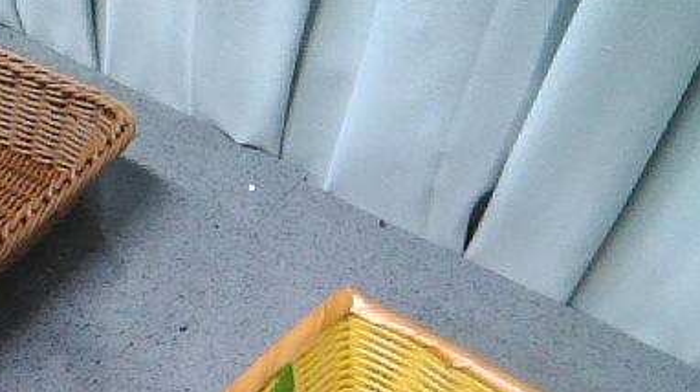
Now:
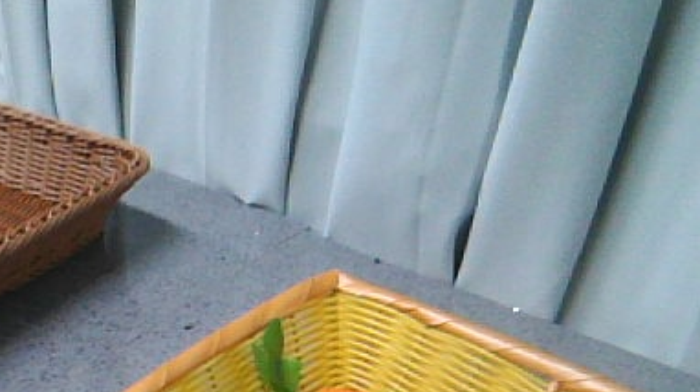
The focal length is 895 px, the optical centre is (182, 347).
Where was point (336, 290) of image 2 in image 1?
[349, 314]
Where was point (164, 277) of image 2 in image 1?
[153, 256]
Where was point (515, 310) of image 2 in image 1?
[528, 290]
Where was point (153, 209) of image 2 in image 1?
[135, 155]
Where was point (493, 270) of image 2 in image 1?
[509, 248]
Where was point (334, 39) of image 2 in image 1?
out of view
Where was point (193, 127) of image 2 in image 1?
[179, 53]
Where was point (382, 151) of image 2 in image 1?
[397, 118]
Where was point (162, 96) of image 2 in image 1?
[143, 15]
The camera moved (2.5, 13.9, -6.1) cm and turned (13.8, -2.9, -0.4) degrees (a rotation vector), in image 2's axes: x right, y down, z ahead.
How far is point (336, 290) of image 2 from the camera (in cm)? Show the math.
In image 1: (349, 314)
Lens distortion: small
Without the rotation = (349, 314) rotated by (-13.8, 2.9, 0.4) degrees = (400, 534)
Disparity in y = 534 - 290 = 244 px
Pixels from centre = 534 - 347 = 187 px
Depth = (focal length * move down - pixels from centre * move ahead) / disparity = (895 * 13.9 - 187 * (-6.1)) / 244 = (12440.5 - (-1140.7)) / 244 = 13581.2 / 244 = 55.7 cm
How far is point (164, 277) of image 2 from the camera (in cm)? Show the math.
In image 1: (153, 256)
Lens distortion: small
Without the rotation = (153, 256) rotated by (-13.8, 2.9, 0.4) degrees = (198, 473)
Disparity in y = 473 - 277 = 196 px
Pixels from centre = 473 - 347 = 126 px
Depth = (focal length * move down - pixels from centre * move ahead) / disparity = (895 * 13.9 - 126 * (-6.1)) / 196 = (12440.5 - (-768.6)) / 196 = 13209.1 / 196 = 67.4 cm
